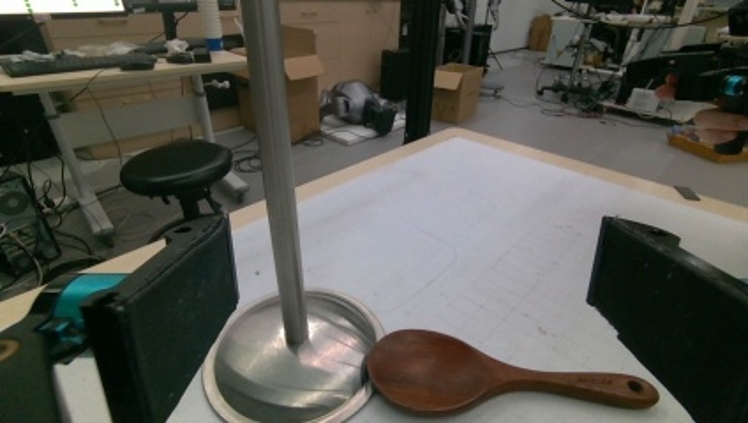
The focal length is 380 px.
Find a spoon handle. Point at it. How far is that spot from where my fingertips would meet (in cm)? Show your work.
Where the fingertips would meet: pixel (406, 236), depth ≈ 11.4 cm
Spoon handle: pixel (616, 390), depth ≈ 27.8 cm
Forward = object depth - fingertip depth = 27.8 - 11.4 = 16.4 cm
Right of the fingertips ≈ 16.8 cm
Down from the fingertips ≈ 12.4 cm
Distance = √(forward² + right² + down²) = √(16.4² + 16.8² + 12.4²) = 26.6 cm
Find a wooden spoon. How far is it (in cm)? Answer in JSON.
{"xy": [433, 374], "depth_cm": 29.0}
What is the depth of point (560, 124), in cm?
308.1
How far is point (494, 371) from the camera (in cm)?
29.0
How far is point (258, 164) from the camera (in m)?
2.222
